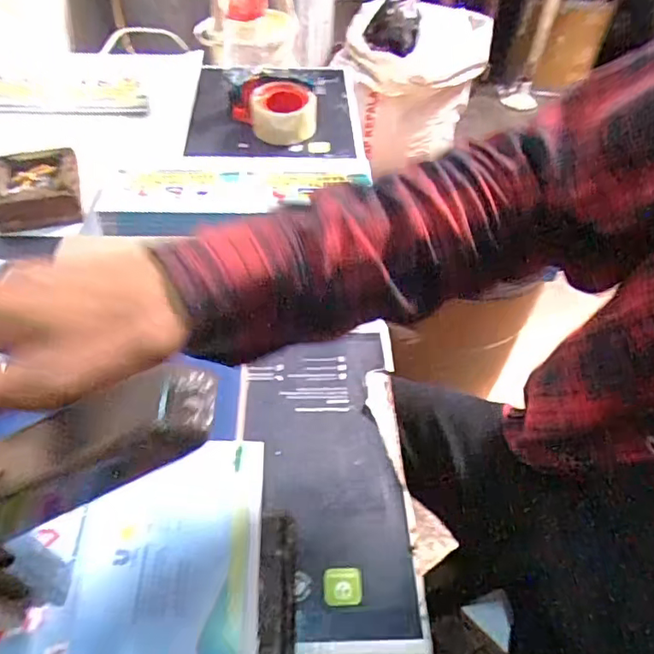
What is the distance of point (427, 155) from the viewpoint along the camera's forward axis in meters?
1.67

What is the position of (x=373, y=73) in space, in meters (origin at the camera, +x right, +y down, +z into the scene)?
(0.122, -0.675, 1.433)

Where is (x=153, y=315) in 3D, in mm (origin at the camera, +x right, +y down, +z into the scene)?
(-67, -4, 212)

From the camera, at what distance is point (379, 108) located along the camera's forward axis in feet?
5.04

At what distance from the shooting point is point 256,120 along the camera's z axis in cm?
75.4

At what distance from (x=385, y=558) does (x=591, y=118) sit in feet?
1.07

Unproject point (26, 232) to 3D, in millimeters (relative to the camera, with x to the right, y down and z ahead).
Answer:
(-348, -109, 624)

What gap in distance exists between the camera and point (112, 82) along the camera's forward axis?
2.701ft

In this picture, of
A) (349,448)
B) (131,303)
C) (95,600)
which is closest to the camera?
(131,303)

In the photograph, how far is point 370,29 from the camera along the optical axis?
1672 mm

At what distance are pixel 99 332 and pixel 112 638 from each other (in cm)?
24.5

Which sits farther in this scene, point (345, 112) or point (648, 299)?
point (345, 112)

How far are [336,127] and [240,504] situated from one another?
58.1 cm

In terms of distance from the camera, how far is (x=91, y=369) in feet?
0.67

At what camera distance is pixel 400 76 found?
1.46 meters

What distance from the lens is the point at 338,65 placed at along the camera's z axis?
1.54 meters

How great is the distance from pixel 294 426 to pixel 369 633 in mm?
168

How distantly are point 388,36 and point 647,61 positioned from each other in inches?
61.03

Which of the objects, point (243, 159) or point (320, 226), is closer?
point (320, 226)

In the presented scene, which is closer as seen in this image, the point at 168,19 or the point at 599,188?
the point at 599,188

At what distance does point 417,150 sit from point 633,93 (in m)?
1.40

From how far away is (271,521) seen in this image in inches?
15.93

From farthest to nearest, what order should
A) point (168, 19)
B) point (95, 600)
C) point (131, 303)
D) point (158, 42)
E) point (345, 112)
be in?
point (168, 19) > point (158, 42) > point (345, 112) > point (95, 600) > point (131, 303)
